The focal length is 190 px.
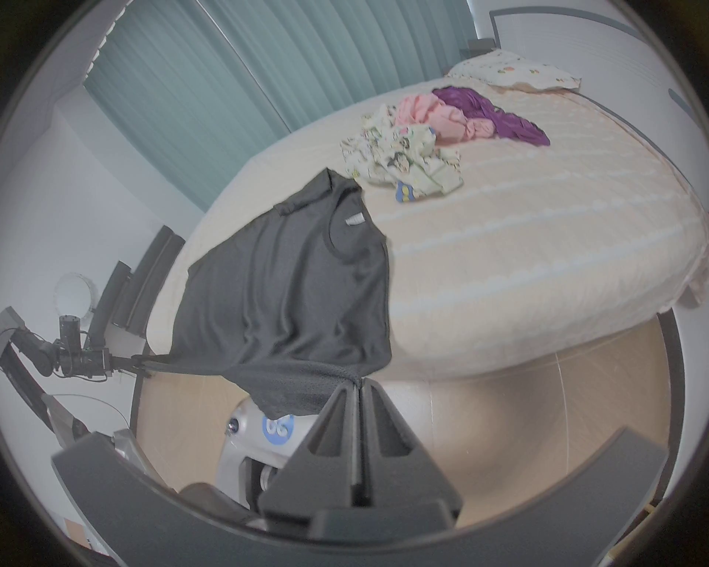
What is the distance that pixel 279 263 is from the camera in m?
0.33

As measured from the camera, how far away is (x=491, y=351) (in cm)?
18.4

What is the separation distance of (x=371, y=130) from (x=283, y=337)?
46.3cm

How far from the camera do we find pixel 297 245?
0.34 m

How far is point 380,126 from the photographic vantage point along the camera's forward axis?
1.159ft

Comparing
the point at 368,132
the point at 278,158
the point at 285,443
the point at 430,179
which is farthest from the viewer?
the point at 278,158

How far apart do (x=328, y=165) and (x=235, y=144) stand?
1.80 m

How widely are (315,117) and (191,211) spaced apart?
1997 millimetres

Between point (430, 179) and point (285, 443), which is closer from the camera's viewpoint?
point (430, 179)

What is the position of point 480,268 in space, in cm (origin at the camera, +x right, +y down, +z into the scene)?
(14.3, -1.7, 19.1)

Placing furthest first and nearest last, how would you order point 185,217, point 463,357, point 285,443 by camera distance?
point 185,217, point 285,443, point 463,357

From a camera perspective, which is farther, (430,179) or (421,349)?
(430,179)

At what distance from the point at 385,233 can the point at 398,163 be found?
0.409ft

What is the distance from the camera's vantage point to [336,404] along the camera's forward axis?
69mm

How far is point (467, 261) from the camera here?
0.20 meters

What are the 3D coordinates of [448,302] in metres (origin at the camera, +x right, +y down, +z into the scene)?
(0.102, 0.021, 0.194)

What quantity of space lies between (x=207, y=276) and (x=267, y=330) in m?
0.34

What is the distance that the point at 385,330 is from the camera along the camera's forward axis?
0.21 m

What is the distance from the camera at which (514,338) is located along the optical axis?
16.8 centimetres

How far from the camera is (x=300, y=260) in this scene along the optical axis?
0.995ft

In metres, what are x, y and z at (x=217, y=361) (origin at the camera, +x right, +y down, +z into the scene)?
(-0.253, 0.143, 0.292)

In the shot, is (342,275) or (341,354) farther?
(342,275)

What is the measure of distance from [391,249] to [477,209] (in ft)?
0.45
